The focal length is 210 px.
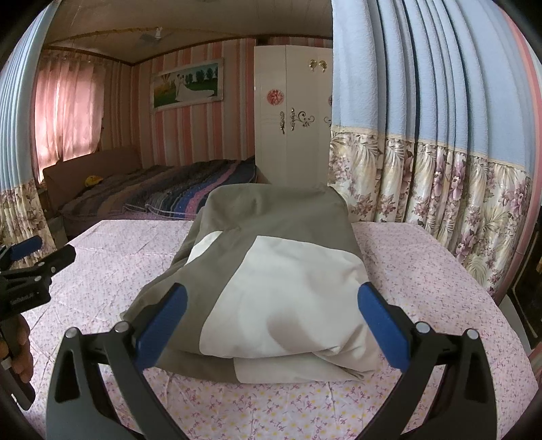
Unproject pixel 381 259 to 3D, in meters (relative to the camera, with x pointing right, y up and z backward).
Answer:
(0.203, -0.069, -0.342)

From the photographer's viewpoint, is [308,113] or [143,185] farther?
[308,113]

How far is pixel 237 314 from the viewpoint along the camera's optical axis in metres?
0.158

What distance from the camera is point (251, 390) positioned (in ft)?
0.504

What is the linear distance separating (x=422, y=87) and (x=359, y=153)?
0.284 meters

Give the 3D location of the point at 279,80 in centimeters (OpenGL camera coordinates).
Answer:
(10.2, 172.9, -211.5)

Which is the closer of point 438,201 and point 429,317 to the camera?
point 429,317

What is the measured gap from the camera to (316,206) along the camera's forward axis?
1.140 ft

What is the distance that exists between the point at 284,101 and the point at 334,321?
8.489 feet

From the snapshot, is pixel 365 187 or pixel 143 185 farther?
pixel 143 185

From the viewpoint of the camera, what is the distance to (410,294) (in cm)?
25.2

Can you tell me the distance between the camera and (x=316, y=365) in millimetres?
158

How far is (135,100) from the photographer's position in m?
2.666

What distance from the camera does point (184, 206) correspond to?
1305 millimetres

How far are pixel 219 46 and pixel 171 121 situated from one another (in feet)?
4.836

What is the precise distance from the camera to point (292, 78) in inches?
82.55

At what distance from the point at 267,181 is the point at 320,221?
7.855 ft

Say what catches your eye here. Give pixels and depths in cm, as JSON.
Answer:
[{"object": "floral curtain", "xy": [440, 185], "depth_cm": 42.8}, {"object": "floral sheet", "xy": [423, 270], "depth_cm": 29.9}]
